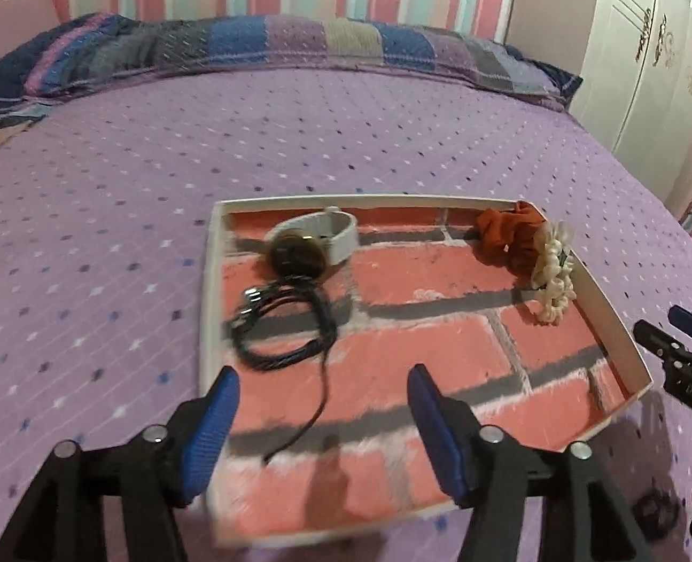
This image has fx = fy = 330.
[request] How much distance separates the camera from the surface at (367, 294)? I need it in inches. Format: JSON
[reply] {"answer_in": 10}
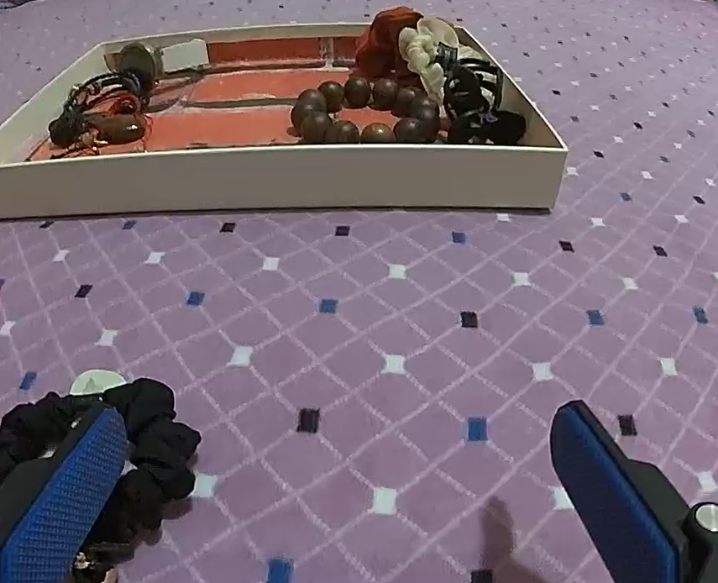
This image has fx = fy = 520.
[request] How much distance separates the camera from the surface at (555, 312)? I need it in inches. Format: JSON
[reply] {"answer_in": 8}
